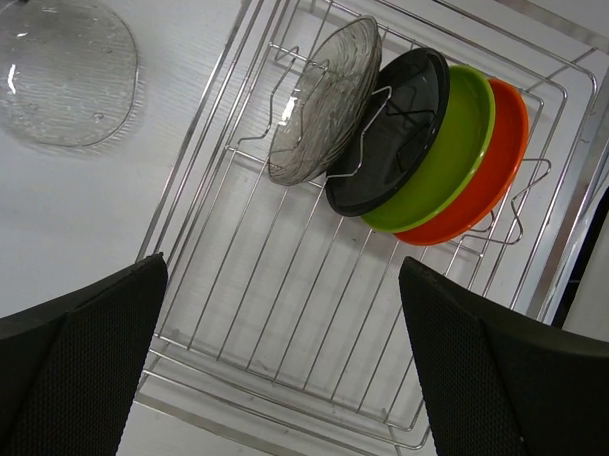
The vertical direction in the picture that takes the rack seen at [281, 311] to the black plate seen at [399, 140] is up.
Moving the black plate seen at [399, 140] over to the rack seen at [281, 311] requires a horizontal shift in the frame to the left.
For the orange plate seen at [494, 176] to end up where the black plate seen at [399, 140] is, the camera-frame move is 61 mm left, 30 mm up and 24 mm forward.
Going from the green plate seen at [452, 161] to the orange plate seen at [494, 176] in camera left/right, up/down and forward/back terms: 25 mm right, 12 mm down and 11 mm back.
